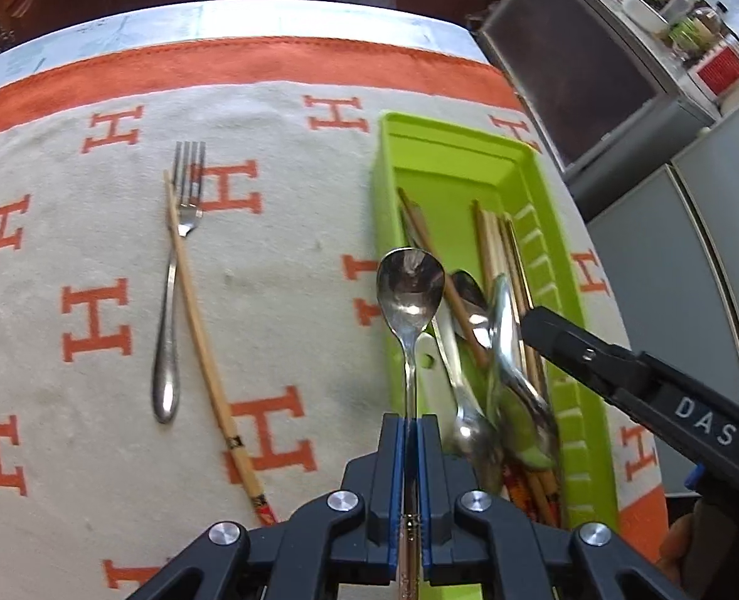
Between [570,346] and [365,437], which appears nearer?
[570,346]

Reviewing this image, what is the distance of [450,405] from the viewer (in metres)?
0.188

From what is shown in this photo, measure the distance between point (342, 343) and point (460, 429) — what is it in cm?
7.8

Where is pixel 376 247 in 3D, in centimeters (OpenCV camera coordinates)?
(0.4, -3.2, 23.8)

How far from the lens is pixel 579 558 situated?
53 mm

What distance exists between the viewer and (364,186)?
0.254 m

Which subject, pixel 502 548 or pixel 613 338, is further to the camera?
pixel 613 338

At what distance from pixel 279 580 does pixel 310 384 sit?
0.144m

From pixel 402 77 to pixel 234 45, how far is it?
0.160 m

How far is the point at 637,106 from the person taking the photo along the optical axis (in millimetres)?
494

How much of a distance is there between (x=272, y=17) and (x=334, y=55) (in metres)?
0.101

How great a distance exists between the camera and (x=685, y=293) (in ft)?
1.517

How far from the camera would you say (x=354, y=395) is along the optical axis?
0.200 meters

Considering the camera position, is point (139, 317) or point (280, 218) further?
point (280, 218)

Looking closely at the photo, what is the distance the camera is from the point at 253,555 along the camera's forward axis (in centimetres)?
6.4

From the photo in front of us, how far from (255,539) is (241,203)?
199 mm

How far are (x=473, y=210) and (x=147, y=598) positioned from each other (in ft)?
0.901

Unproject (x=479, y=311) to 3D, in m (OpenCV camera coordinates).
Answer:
(0.065, 0.006, 0.221)

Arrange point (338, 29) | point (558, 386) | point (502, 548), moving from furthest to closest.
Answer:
1. point (338, 29)
2. point (558, 386)
3. point (502, 548)

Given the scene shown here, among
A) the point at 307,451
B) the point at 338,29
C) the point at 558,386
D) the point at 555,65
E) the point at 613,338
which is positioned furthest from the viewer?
the point at 555,65

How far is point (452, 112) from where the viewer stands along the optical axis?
31.4 centimetres

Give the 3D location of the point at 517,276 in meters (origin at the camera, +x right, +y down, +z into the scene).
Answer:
(0.100, -0.017, 0.249)

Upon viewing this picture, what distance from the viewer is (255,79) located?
269 mm
